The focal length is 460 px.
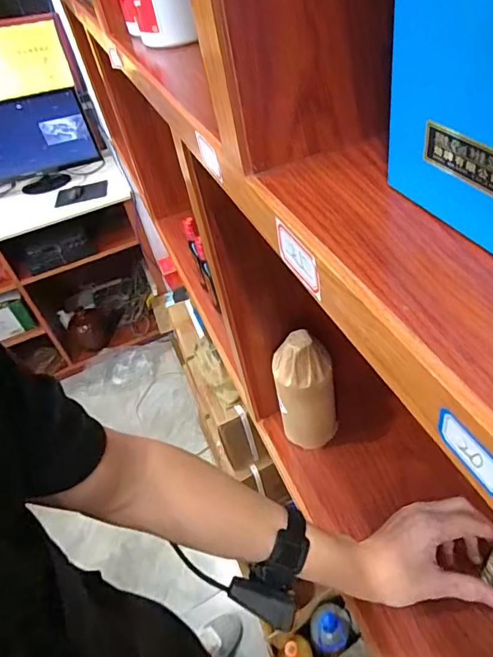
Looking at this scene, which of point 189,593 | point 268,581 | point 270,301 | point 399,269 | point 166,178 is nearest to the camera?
point 399,269

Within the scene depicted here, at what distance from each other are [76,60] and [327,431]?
217.2cm

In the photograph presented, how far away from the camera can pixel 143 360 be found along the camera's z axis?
7.431 feet

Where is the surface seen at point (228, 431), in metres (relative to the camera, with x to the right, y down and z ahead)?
(-0.036, 0.236, 1.154)

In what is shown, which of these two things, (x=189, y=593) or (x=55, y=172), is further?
(x=55, y=172)

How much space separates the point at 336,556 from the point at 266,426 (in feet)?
0.761

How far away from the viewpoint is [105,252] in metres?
2.068

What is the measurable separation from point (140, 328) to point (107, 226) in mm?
731

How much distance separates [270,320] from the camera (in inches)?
25.62

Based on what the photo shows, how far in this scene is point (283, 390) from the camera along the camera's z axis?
22.71 inches

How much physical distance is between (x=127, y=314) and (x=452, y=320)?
100.06 inches

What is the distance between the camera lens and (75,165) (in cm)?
226.7

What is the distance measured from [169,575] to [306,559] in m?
1.361

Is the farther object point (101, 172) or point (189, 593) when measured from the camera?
point (101, 172)

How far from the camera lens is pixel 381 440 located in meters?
0.663

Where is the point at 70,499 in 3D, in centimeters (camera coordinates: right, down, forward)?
(-13.9, 13.3, 41.4)

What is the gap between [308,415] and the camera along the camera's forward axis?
611 mm

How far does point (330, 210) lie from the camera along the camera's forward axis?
0.210 metres

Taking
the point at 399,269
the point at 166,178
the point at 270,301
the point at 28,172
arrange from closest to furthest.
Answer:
the point at 399,269, the point at 270,301, the point at 166,178, the point at 28,172

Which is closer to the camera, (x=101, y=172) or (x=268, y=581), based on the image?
(x=268, y=581)

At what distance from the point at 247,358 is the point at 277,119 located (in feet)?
1.591

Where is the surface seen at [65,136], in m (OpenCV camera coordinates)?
(-0.857, -0.928, 2.170)

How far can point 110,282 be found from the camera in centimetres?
279.8
